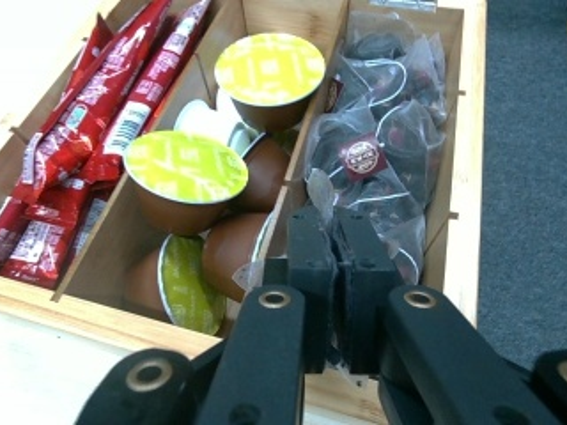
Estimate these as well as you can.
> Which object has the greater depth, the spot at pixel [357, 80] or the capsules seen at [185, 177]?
the spot at pixel [357, 80]
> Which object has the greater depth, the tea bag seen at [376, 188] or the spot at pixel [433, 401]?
the tea bag seen at [376, 188]
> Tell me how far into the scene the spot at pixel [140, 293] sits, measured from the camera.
16.7 cm
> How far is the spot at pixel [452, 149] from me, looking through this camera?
17.1 cm
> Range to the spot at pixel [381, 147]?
18.8 cm
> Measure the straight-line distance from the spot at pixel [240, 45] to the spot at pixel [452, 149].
11.6 cm
